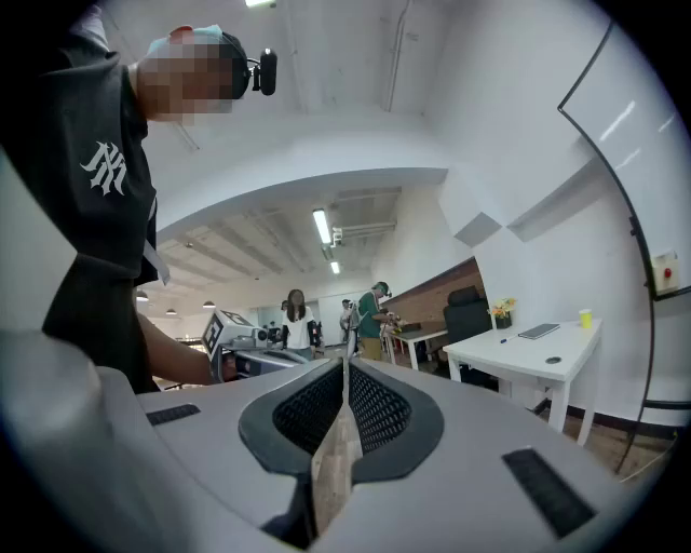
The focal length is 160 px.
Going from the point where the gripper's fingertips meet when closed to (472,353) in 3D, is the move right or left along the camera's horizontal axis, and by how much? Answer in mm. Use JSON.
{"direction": "right", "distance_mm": 697}

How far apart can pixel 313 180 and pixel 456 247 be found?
1617 millimetres

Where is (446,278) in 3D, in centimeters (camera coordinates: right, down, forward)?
(141.1, 1.4, 208.5)

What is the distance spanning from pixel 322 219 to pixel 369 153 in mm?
1825

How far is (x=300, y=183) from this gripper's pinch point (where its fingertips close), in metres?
1.34

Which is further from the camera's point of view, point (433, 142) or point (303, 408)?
point (433, 142)

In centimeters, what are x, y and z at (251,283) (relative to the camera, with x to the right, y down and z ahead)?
(-318.8, 21.4, 494.7)

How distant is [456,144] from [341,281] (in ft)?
14.68

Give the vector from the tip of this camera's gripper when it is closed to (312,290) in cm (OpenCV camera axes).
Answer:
(-107.0, 35.5, 492.7)

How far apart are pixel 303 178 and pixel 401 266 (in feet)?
8.98

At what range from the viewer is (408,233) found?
277.1 cm

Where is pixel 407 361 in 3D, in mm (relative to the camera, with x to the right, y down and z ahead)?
(1160, 1607, 2788)

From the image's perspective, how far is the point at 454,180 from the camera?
113.7 centimetres

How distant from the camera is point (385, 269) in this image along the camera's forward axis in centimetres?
448.9

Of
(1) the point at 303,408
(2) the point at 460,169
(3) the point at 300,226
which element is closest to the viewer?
(1) the point at 303,408

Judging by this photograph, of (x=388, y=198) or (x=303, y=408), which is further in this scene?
(x=388, y=198)

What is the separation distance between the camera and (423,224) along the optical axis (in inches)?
87.16

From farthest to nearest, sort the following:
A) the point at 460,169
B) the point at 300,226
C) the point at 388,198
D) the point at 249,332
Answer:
the point at 300,226 > the point at 388,198 > the point at 460,169 > the point at 249,332

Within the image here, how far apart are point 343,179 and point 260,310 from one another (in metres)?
4.77

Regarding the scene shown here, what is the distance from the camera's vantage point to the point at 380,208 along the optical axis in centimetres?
315.0

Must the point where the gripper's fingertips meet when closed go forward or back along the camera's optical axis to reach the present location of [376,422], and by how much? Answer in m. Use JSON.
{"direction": "back", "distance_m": 0.035}

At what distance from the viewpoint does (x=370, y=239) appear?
13.715ft

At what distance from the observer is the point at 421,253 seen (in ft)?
7.94

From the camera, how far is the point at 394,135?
121.1cm

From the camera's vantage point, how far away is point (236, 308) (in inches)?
185.73

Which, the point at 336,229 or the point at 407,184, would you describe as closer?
the point at 407,184

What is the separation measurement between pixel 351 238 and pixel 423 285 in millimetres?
1821
